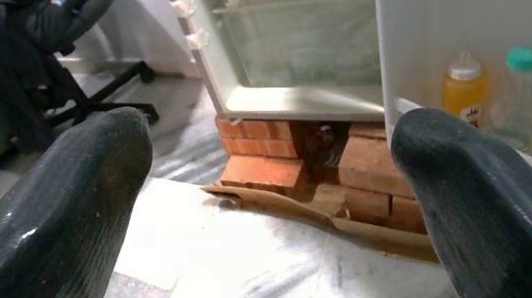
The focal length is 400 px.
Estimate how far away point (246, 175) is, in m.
0.936
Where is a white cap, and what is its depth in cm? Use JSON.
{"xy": [466, 68], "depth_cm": 47.5}
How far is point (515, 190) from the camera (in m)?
0.063
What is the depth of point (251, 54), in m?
0.873
